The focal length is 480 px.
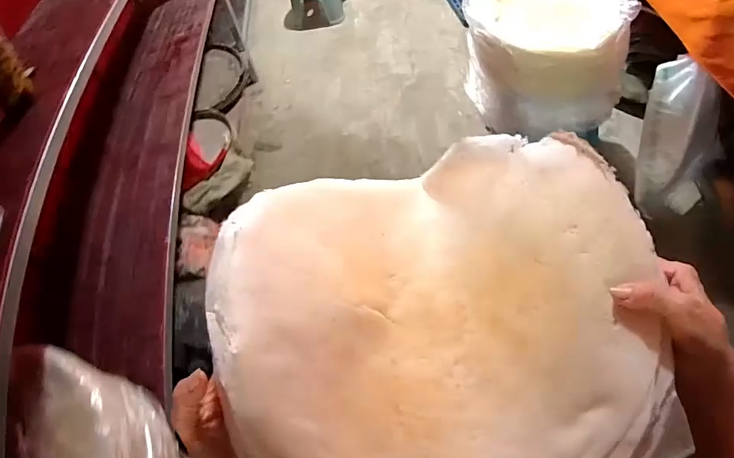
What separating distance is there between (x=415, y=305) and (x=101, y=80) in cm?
156.6

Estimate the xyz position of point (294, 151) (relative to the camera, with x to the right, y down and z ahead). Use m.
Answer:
(-0.295, -0.303, 1.882)

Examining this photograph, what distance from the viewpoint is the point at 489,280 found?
42.1cm

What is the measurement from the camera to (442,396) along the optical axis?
36.2 cm

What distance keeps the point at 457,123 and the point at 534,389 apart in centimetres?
157.9

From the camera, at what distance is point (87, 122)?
134.0cm

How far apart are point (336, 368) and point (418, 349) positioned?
3.52 inches

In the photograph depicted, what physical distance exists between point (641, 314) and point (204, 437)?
32.0 cm

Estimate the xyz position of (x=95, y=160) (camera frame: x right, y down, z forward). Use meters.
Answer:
(-0.789, -0.169, 1.207)

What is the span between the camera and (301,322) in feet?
1.098

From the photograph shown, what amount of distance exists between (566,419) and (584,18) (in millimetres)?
1099

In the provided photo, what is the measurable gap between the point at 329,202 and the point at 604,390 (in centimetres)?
29.5

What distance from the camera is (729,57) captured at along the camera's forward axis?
85.5 cm

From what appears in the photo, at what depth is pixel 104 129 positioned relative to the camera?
127.1 cm

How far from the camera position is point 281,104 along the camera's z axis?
2.075 meters

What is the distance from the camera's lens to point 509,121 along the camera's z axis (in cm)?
135.6

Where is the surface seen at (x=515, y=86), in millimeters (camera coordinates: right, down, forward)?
(394, -377, 1187)

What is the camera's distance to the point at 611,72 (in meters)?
1.146
